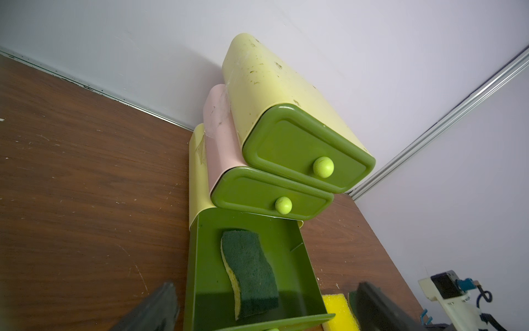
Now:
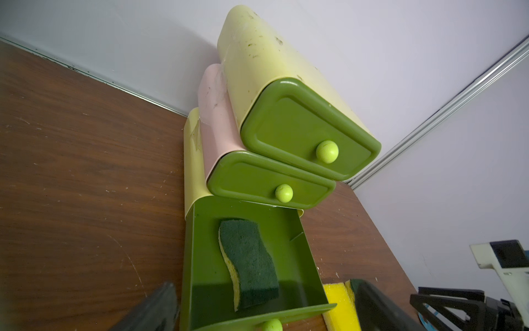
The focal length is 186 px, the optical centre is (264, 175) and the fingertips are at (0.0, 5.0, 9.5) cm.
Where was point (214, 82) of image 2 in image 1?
[219, 102]
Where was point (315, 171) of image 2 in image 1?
[312, 185]
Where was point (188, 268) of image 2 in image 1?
[192, 277]
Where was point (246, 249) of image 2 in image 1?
[247, 259]
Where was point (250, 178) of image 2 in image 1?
[251, 191]
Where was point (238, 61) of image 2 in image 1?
[241, 86]
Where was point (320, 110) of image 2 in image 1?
[315, 130]
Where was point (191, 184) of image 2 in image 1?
[195, 195]
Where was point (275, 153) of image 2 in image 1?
[275, 169]
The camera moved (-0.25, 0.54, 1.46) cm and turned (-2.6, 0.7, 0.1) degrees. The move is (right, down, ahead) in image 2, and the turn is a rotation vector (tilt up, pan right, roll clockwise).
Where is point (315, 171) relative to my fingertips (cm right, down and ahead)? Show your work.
Same point in image 1: (312, 185)
Lens distortion: small
Corrected for the turn = (312, 185) rotated by (2.6, -0.7, -0.1) degrees = (310, 176)
Parallax in x = 310 − 315 = -5 px, too small to triangulate
Depth by eye ≈ 24.5 cm
Right of the camera = (x − centre x) × depth / focal length = (315 − 264) × 24.5 / 186 = 6.7 cm
Down from the camera = (y − centre y) × depth / focal length = (171 − 175) × 24.5 / 186 = -0.5 cm
Offset = (right, down, depth) − fingertips = (6.7, -0.5, 24.5) − (0.0, 5.0, 9.5) = (6.7, -5.5, 15.0) cm
Would closing now pinch that exact spot? no
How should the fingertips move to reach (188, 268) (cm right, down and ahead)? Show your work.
Same point in image 1: (192, 277)
Lens distortion: small
Corrected for the turn = (192, 277) rotated by (2.6, -0.7, -0.1) degrees = (191, 267)
Parallax in x = 191 − 188 = 3 px, too small to triangulate
Depth by eye ≈ 19.5 cm
Right of the camera ≈ -7.9 cm
Down from the camera ≈ 9.1 cm
Offset = (right, down, depth) − fingertips = (-7.9, 9.1, 19.5) − (0.0, 5.0, 9.5) = (-7.9, 4.1, 10.0) cm
Would closing now pinch that exact spot? no
